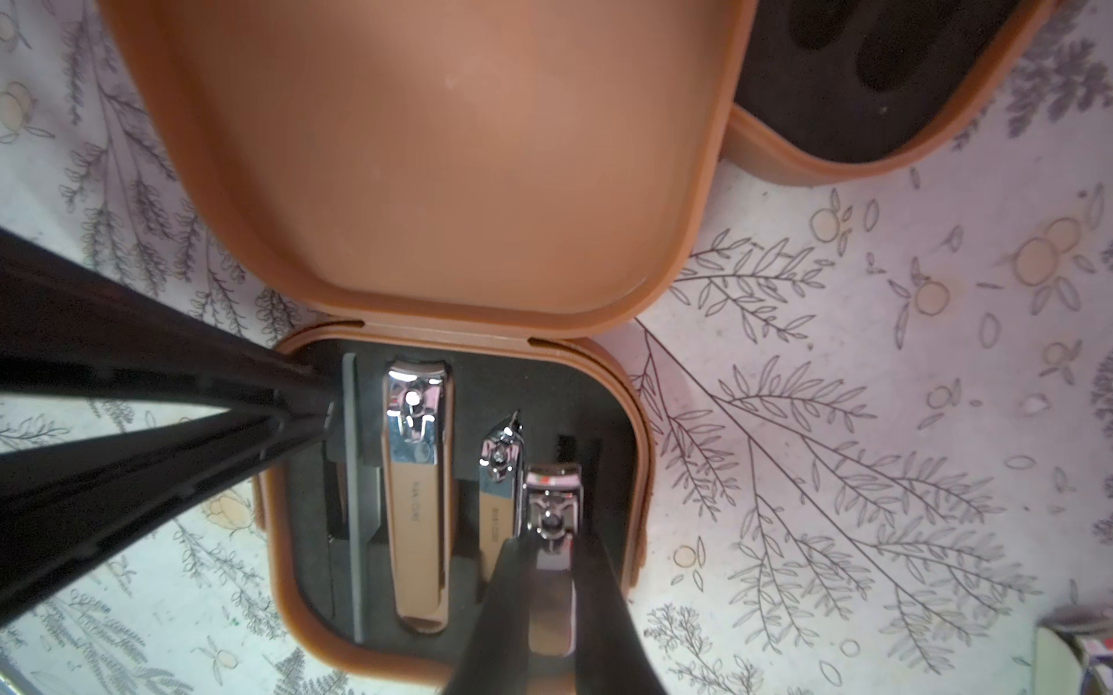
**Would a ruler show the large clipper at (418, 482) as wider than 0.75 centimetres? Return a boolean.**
True

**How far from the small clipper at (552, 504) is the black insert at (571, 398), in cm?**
roughly 2.5 centimetres

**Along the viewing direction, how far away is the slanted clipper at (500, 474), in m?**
It's 0.108 metres away.

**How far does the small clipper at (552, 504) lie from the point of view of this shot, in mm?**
Around 96 millimetres.

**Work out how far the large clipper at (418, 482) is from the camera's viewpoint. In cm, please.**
It's about 10.9 centimetres away.

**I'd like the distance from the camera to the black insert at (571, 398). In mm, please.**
I'd estimate 105 millimetres.

